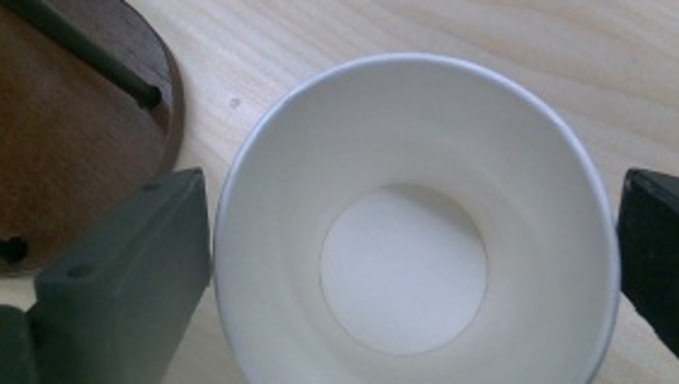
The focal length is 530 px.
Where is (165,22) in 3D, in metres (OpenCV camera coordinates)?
(-0.065, -0.063, 0.196)

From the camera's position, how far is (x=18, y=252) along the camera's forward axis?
6.63 inches

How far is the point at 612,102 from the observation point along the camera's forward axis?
17.2 centimetres

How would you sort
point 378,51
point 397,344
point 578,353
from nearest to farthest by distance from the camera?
point 578,353, point 397,344, point 378,51

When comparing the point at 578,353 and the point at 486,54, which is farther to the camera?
the point at 486,54

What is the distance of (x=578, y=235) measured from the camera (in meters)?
0.09

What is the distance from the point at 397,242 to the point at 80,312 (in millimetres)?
116

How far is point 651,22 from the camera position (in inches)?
6.91

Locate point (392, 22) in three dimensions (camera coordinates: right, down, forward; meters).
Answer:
(0.019, -0.061, 0.186)

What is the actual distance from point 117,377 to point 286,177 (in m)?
0.04

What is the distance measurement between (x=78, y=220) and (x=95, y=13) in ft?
0.24

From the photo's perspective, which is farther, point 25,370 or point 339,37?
point 339,37

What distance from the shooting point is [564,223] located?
9.0 centimetres

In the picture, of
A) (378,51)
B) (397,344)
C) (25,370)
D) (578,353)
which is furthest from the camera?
(378,51)

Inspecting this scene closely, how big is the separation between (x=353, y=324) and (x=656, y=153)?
0.11 meters

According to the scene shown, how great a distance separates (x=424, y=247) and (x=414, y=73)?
0.298 feet

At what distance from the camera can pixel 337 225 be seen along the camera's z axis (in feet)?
0.57

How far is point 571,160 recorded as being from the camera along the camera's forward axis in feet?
0.27

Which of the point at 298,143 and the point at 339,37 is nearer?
the point at 298,143

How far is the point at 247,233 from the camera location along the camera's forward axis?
9.1cm

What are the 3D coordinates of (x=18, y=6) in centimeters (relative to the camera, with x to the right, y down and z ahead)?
(-6.8, -4.0, 11.2)

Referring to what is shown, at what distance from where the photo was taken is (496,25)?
0.596 ft

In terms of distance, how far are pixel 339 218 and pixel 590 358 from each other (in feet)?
0.35
